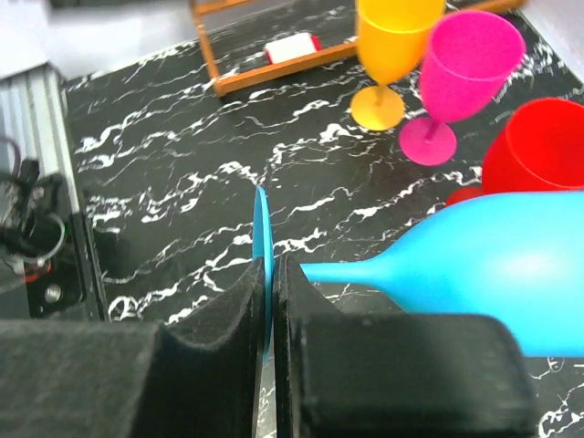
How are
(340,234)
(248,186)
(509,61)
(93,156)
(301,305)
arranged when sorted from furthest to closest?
1. (93,156)
2. (248,186)
3. (340,234)
4. (509,61)
5. (301,305)

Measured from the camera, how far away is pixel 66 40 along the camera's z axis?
559 mm

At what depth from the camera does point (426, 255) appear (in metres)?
0.153

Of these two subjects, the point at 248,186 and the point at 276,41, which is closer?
the point at 248,186

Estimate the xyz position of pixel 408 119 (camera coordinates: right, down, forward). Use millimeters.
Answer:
(160, -143, 495)

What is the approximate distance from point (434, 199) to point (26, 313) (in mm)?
529

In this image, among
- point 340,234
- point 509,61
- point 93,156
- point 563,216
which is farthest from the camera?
point 93,156

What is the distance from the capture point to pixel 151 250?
0.461 m

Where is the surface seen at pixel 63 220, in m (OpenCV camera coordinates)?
(-0.307, -0.003, 0.477)

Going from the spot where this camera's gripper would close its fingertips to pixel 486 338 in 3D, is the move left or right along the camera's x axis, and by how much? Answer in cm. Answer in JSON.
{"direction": "right", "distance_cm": 2.6}

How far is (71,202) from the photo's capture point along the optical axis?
49.3cm

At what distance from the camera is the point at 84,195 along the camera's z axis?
1.632 feet

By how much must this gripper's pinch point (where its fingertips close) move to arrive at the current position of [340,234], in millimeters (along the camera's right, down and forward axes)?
(68, -1, 297)

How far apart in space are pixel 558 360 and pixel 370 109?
373 millimetres

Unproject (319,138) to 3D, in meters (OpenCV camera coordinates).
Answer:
(0.037, -0.116, 0.496)

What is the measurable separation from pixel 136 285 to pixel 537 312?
1.396 feet

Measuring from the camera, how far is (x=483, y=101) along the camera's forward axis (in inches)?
13.61

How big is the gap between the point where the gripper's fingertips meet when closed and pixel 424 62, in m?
0.298

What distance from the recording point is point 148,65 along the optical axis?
571mm

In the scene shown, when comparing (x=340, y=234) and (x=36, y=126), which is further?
(x=36, y=126)

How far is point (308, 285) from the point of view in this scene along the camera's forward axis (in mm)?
107

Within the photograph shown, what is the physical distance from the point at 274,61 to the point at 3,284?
1.551 feet

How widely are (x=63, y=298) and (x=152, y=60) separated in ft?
1.260

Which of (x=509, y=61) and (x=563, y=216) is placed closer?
(x=563, y=216)

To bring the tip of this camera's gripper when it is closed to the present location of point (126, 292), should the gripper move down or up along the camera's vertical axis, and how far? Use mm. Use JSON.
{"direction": "down", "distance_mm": 70}

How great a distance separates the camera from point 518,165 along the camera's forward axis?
0.285 metres

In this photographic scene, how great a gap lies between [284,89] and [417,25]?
0.669ft
